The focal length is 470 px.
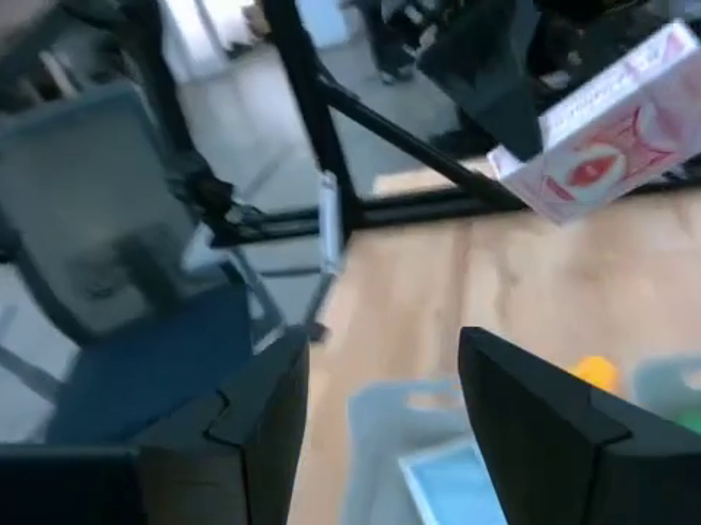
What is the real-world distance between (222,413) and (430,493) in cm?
31.8

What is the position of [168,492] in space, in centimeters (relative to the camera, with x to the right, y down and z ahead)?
(-1.5, 1.9, 3.9)

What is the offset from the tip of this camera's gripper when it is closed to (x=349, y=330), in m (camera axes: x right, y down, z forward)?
(-0.009, 0.061, 0.454)

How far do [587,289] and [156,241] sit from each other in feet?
3.435

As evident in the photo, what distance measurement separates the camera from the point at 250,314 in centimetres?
117.7

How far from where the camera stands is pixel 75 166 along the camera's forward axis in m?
1.085

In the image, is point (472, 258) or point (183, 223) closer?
point (472, 258)

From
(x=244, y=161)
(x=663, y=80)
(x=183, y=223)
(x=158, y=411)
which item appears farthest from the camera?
(x=244, y=161)

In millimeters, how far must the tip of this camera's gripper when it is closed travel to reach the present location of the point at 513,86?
165

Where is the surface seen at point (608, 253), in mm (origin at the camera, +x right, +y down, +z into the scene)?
(291, -11, 540)

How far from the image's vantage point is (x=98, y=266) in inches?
47.32

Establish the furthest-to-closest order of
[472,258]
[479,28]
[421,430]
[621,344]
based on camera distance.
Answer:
[472,258] → [621,344] → [421,430] → [479,28]

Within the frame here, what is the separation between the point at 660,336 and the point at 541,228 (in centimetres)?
21.8

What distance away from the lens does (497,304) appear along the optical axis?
525mm

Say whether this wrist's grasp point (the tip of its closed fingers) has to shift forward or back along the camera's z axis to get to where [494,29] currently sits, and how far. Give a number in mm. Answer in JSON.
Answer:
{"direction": "forward", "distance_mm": 118}

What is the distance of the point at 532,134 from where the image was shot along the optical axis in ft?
0.706

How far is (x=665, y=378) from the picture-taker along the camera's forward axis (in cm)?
32.6

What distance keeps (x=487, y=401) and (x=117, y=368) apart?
4.102 ft

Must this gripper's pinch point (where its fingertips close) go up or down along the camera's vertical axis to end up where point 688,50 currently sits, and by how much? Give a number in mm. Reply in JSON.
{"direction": "up", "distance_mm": 103}

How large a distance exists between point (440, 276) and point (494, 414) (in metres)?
0.518

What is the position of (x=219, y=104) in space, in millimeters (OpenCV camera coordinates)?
(-1438, -1738, 5149)

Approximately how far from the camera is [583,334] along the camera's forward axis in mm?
457

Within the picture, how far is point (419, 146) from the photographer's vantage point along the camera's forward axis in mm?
643

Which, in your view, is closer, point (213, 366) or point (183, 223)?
point (213, 366)

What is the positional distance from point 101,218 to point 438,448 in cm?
107.1

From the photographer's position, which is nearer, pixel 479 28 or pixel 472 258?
pixel 479 28

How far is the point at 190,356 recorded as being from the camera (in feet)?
3.635
